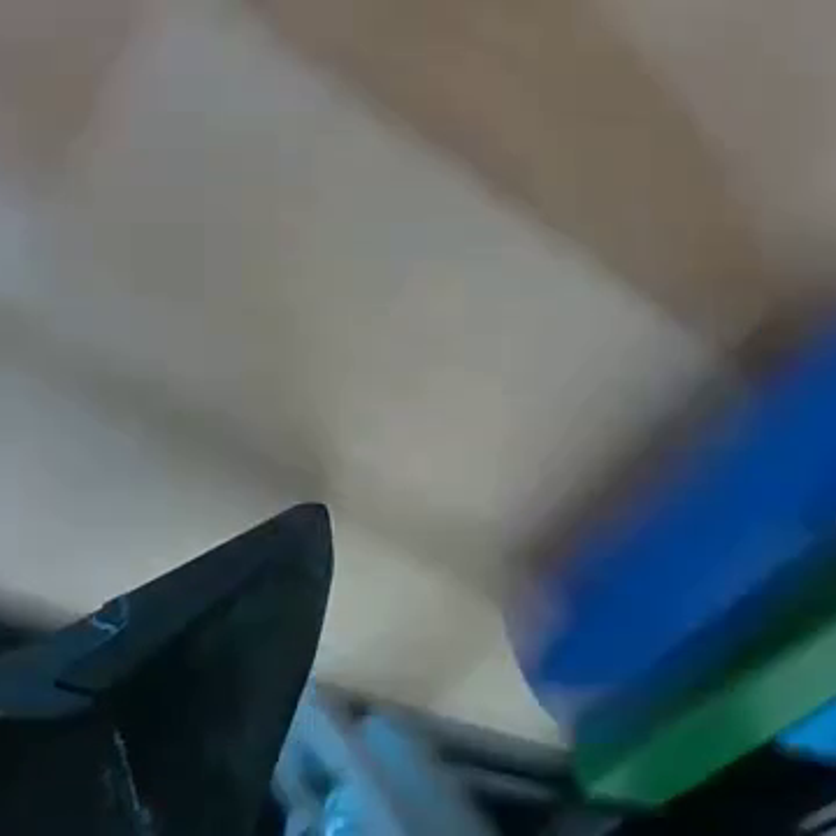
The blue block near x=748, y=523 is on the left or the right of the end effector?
right

